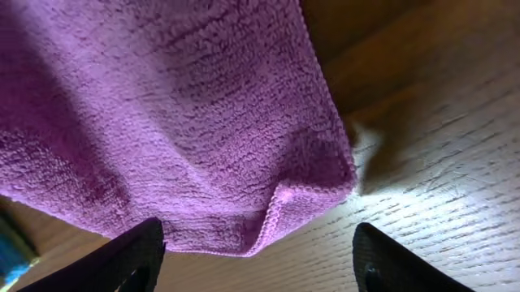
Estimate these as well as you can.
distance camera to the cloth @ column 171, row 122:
0.112 metres
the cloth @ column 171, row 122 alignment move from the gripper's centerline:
0.037 metres left, then 0.033 metres up
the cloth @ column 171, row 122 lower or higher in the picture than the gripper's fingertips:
higher
